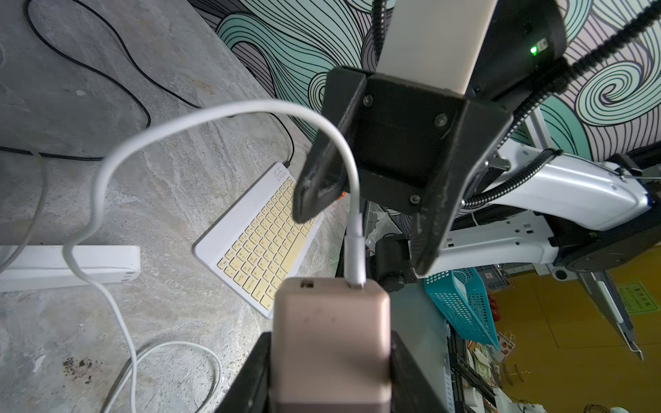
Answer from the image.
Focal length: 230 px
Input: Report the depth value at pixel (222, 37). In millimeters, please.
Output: approximately 560 millimeters
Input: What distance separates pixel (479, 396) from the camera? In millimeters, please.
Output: approximately 725 millimeters
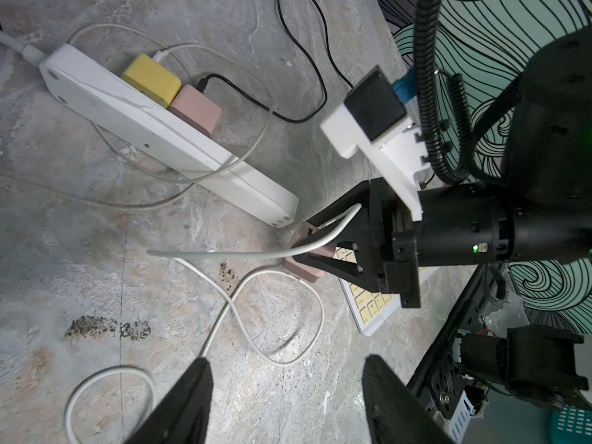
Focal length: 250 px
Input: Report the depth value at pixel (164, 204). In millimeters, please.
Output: approximately 231 millimeters
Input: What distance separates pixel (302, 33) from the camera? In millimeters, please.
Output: approximately 384 millimeters
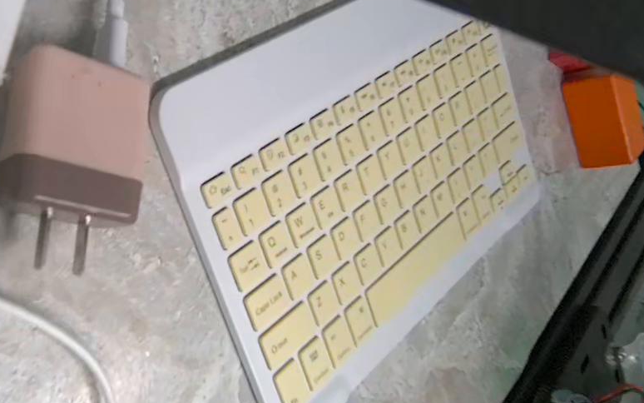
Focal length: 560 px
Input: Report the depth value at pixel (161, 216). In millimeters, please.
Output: approximately 199 millimeters
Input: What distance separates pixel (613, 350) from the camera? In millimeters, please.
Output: approximately 452 millimeters
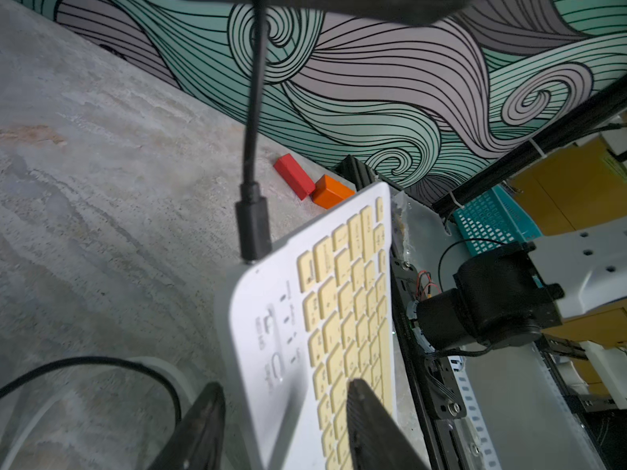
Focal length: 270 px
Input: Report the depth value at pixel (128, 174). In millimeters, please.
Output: approximately 223 millimeters
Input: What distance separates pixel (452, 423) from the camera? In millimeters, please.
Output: approximately 336 millimeters
